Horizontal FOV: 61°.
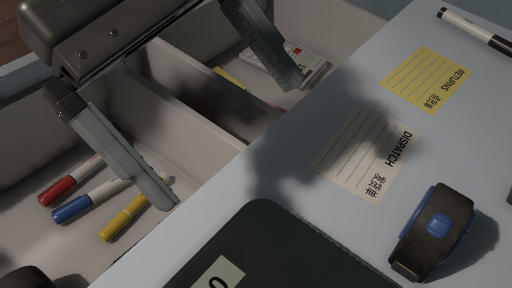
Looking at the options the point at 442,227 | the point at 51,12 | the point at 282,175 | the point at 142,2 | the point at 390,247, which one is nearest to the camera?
the point at 51,12

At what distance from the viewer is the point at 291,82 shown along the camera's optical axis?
11.66 inches

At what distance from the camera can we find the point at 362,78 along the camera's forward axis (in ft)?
1.763

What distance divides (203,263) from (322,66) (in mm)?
569

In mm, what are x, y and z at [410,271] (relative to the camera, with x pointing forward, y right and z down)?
(350, 125, 103)

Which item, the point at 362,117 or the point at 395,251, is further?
the point at 362,117

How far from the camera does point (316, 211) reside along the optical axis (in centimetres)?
39.4

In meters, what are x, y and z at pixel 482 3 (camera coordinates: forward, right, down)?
(0.911, 0.478, -0.296)

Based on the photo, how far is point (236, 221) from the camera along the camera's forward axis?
35.5cm

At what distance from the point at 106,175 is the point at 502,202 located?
490mm

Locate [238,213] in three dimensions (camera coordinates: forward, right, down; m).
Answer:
(0.361, -0.015, 0.058)

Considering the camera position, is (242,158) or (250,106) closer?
(242,158)

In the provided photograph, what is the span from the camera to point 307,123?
47.0cm

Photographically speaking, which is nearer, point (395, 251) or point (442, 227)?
point (442, 227)

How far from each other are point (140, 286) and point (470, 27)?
57.5 centimetres

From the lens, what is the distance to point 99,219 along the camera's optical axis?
561 millimetres

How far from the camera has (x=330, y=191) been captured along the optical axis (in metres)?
0.412

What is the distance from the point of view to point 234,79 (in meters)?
0.770

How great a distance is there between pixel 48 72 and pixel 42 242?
211 millimetres

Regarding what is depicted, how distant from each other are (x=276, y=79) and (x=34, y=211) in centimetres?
41.2

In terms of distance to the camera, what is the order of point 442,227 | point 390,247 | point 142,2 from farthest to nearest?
point 390,247
point 442,227
point 142,2

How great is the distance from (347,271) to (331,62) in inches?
23.12

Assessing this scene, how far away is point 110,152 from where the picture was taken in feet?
0.773
